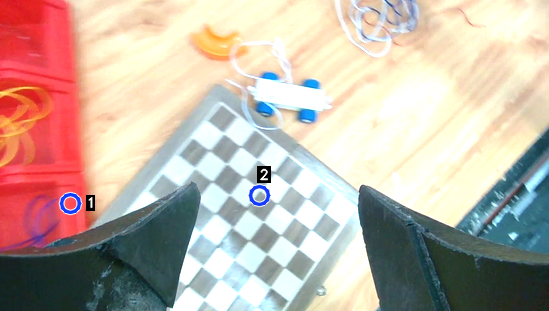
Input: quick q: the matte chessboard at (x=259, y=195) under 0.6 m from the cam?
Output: Yep
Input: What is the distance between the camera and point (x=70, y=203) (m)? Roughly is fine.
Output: 0.34 m
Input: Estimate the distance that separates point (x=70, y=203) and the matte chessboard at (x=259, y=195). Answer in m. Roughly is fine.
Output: 0.23 m
